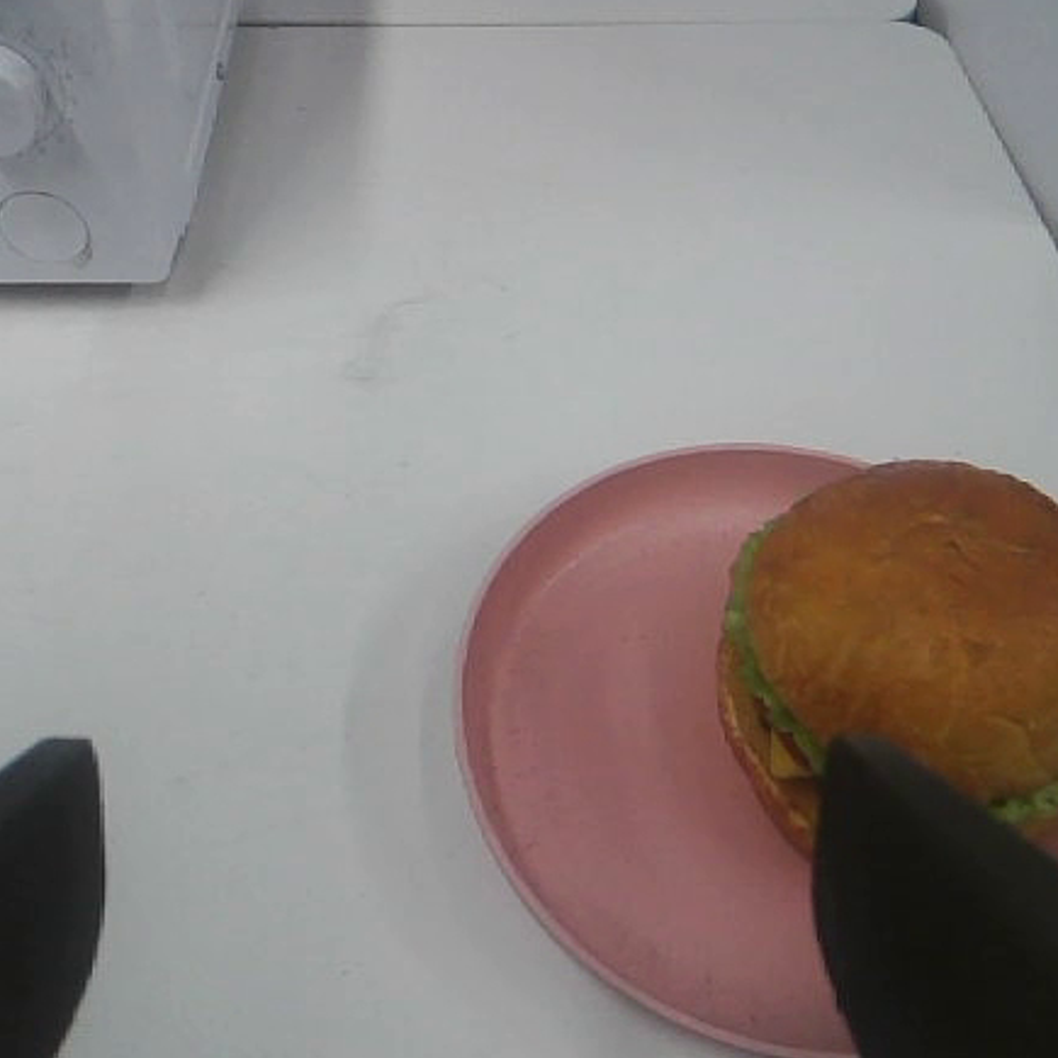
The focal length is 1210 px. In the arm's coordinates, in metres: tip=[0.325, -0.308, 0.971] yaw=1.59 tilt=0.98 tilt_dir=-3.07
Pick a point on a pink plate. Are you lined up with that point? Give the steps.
Pink plate: pixel (597, 745)
Spot straight below the gripper: below the image
Error right in the image ≈ 0.032 m
Error up in the image ≈ 0.113 m
Image right, in the arm's axes = (cos(yaw), sin(yaw)) = (cos(1.59), sin(1.59)) = (-0.019, 1.000)
Image up, in the arm's axes = (-sin(yaw), cos(yaw)) = (-1.000, -0.019)
Move = error right · image right + error up · image up = 0.032 · (-0.019, 1.000) + 0.113 · (-1.000, -0.019) = (-0.114, 0.030) m
New position = tip + move = (0.325, -0.308) + (-0.114, 0.030) = (0.211, -0.278) m
Length of the move = √((-0.114)² + 0.030²) = 0.118 m
Lined up (within 0.02 m)? 0.118 ≥ 0.02, so no
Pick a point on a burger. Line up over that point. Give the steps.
Burger: pixel (940, 638)
Spot straight below the gripper: below the image
Error right in the image ≈ 0.110 m
Error up in the image ≈ 0.100 m
Image right, in the arm's axes = (cos(yaw), sin(yaw)) = (cos(1.59), sin(1.59)) = (-0.019, 1.000)
Image up, in the arm's axes = (-sin(yaw), cos(yaw)) = (-1.000, -0.019)
Move = error right · image right + error up · image up = 0.110 · (-0.019, 1.000) + 0.100 · (-1.000, -0.019) = (-0.102, 0.108) m
New position = tip + move = (0.325, -0.308) + (-0.102, 0.108) = (0.223, -0.200) m
Length of the move = √((-0.102)² + 0.108²) = 0.149 m
Lined up to begin with (within 0.02 m)? 0.149 ≥ 0.02, so no
